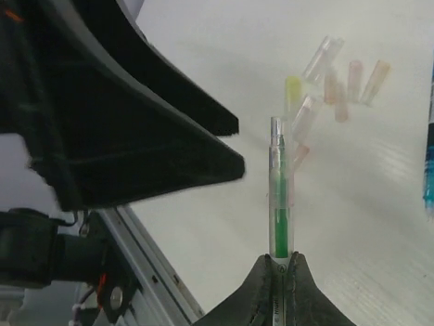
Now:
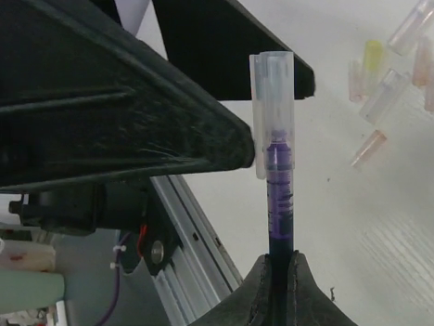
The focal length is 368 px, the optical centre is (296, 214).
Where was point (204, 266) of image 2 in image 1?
[161, 301]
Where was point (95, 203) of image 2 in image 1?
[51, 254]
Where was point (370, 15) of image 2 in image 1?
[288, 58]
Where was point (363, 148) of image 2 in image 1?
[292, 162]
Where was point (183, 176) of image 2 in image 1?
[142, 222]
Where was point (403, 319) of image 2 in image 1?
[340, 301]
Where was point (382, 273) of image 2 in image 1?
[318, 265]
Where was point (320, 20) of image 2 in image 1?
[250, 69]
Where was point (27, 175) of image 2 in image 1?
moved
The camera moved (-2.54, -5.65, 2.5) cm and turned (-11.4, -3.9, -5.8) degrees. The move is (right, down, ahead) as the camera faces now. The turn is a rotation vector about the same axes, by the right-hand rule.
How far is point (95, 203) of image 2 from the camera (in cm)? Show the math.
In image 1: (51, 254)
Lens distortion: small
Without the rotation = (51, 254) rotated by (11.4, 3.9, 5.8) degrees = (86, 158)
Parallax in y = 158 - 203 = -45 px
Pixels from centre = 158 - 214 = -56 px
Depth = (focal length × move down - pixels from centre × move ahead) / parallax = (368 × (-5.65) - (-56) × 2.5) / (-45) = (-2079.2 - (-140)) / (-45) = -1939.2 / (-45) = 43.1 cm
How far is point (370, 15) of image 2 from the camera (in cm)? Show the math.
In image 1: (288, 58)
Lens distortion: small
Without the rotation = (288, 58) rotated by (11.4, 3.9, 5.8) degrees = (335, -37)
Parallax in y = -37 - 15 = -52 px
Pixels from centre = -37 - 214 = -251 px
Depth = (focal length × move down - pixels from centre × move ahead) / parallax = (368 × (-5.65) - (-251) × 2.5) / (-52) = (-2079.2 - (-627.5)) / (-52) = -1451.7 / (-52) = 27.9 cm
